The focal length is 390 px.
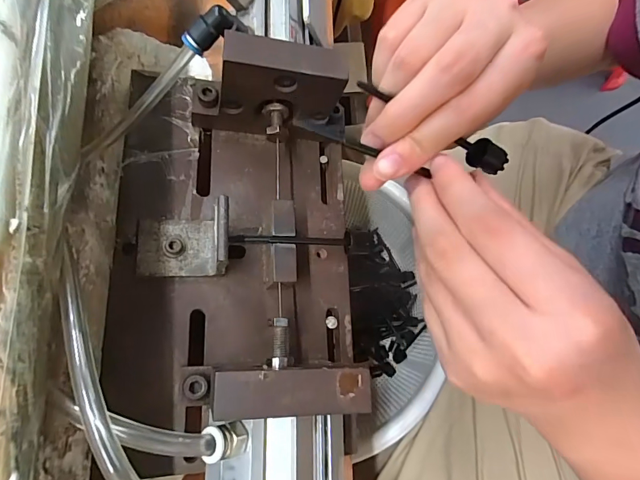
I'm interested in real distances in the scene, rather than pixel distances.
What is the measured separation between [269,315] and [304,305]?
0.076 feet

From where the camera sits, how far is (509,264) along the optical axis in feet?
0.451

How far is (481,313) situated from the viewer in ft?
0.461

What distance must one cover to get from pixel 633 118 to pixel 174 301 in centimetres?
54.3

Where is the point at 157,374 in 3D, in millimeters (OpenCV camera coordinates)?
(-92, 76, 218)

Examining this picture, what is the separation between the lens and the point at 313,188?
276 mm

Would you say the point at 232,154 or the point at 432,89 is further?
the point at 232,154

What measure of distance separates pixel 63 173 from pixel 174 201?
84 mm

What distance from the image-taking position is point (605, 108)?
48.9cm

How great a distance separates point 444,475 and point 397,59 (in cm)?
38.2

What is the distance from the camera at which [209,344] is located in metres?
0.228

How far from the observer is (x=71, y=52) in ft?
0.568

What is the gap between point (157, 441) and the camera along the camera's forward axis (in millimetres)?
151

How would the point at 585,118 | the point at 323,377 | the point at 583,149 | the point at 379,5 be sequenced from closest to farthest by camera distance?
the point at 323,377
the point at 583,149
the point at 585,118
the point at 379,5

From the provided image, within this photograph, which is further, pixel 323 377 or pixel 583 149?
pixel 583 149

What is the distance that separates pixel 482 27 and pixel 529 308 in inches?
4.54

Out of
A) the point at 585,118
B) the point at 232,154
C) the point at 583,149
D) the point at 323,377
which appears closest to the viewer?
the point at 323,377

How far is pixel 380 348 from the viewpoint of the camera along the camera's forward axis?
0.540m

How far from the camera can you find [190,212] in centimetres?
24.7

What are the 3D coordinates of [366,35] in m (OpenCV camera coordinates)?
(0.117, -0.517, 0.987)

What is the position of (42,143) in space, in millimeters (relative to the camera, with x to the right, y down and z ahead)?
(-112, -39, 156)

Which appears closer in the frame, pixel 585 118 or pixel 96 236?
pixel 96 236

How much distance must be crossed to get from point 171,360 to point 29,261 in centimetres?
10.2
